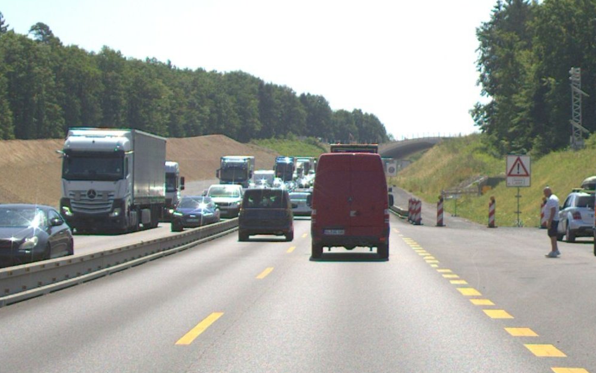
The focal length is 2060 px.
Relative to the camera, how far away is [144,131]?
8014 cm

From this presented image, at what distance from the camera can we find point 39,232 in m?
41.2

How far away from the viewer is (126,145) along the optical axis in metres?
78.6

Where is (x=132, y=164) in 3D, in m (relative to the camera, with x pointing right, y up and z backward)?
(-6.40, 0.85, -79.75)

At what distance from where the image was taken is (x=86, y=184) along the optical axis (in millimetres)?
78338

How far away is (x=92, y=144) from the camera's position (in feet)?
258

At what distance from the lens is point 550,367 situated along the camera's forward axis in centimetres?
1865

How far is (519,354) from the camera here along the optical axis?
66.5 ft

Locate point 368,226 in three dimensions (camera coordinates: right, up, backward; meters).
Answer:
(1.73, -0.98, -50.06)

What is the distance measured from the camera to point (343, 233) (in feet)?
164

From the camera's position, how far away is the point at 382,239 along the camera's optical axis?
1969 inches

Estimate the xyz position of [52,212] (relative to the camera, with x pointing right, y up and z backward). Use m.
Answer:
(-4.86, -0.52, -40.98)
